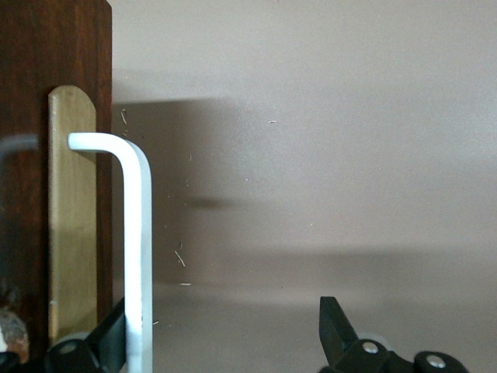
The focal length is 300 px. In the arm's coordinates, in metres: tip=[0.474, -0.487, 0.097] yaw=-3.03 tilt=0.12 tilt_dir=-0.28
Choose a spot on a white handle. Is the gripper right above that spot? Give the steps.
White handle: at (140, 249)
Where the gripper would land: (253, 254)
Offset right in the image ≈ -0.030 m
Offset up in the image ≈ 0.041 m
Image right, in the arm's axes = (cos(yaw), sin(yaw)) = (cos(-3.03), sin(-3.03)) = (-0.994, -0.111)
Image up, in the arm's axes = (-sin(yaw), cos(yaw)) = (0.111, -0.994)
Move = offset right × image right + offset up × image up = -0.030 × (-0.994, -0.111) + 0.041 × (0.111, -0.994) = (0.034, -0.037) m
Goal = tip + move = (0.474, -0.487) + (0.034, -0.037) = (0.508, -0.524) m
Distance to move = √(0.034² + (-0.037)²) = 0.050 m
Lined up (within 0.02 m)? 0.050 ≥ 0.02, so no
